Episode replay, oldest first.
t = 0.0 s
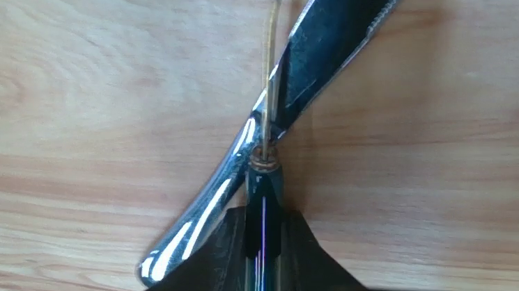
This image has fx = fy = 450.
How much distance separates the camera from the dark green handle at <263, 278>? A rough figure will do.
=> 14 cm
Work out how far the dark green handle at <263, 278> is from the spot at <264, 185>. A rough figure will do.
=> 3 cm
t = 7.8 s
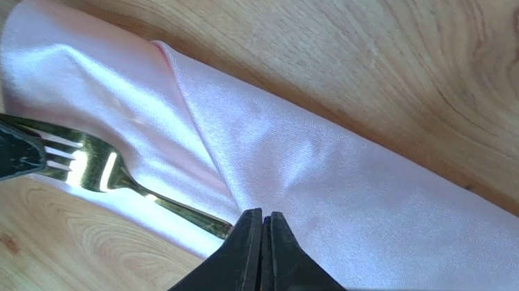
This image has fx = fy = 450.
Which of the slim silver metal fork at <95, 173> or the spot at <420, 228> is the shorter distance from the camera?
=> The spot at <420, 228>
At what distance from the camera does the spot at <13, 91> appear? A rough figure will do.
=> 19 cm
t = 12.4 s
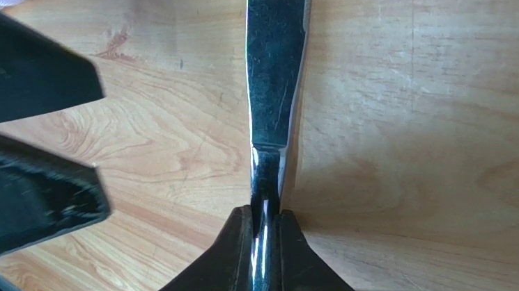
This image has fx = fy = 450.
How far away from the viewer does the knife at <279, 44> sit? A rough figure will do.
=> 13 cm
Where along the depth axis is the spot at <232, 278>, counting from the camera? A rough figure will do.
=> 9 cm
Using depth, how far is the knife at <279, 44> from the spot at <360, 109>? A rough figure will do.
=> 3 cm
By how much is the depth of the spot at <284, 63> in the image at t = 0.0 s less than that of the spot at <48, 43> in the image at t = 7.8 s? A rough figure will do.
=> 6 cm
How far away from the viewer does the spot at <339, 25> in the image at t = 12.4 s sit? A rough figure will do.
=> 12 cm
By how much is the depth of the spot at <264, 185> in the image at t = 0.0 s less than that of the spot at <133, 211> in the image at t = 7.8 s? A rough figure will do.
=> 8 cm
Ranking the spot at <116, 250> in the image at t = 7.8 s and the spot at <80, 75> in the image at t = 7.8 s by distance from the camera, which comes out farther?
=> The spot at <116, 250> in the image at t = 7.8 s
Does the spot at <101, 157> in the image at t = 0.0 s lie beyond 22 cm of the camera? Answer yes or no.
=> No
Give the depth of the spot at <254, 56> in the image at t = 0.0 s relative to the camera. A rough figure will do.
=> 12 cm
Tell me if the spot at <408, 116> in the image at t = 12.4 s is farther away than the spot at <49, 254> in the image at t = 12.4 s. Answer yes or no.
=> No
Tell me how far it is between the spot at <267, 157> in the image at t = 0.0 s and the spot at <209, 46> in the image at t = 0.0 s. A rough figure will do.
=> 3 cm
